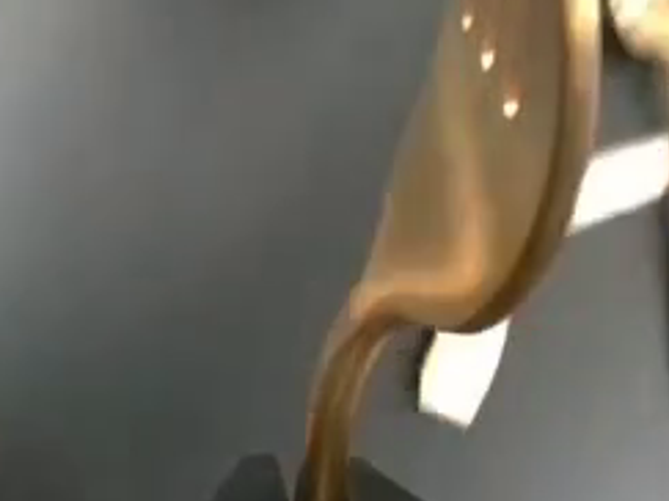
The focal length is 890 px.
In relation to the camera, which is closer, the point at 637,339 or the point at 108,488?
the point at 108,488

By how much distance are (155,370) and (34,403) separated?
3.7 cm

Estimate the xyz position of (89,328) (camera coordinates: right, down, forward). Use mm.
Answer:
(-71, 23, 251)

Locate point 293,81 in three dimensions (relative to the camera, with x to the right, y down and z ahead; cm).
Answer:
(-1.4, -5.3, 29.2)

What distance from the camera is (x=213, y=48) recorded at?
0.282 metres

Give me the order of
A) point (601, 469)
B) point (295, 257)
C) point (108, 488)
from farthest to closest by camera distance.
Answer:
point (601, 469) > point (295, 257) > point (108, 488)

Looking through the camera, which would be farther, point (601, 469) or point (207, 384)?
point (601, 469)

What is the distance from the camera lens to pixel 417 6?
31.6 cm

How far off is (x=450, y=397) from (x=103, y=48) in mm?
156

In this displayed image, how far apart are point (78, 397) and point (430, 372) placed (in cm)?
11.6

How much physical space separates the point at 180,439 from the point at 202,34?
125 millimetres

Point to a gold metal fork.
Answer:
[466,169]

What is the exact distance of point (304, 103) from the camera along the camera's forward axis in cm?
29.3

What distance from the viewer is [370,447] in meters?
0.285

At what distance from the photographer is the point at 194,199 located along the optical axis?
272 millimetres

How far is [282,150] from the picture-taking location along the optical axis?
287mm

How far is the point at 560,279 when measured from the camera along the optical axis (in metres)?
0.326

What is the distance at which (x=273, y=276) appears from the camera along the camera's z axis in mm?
279
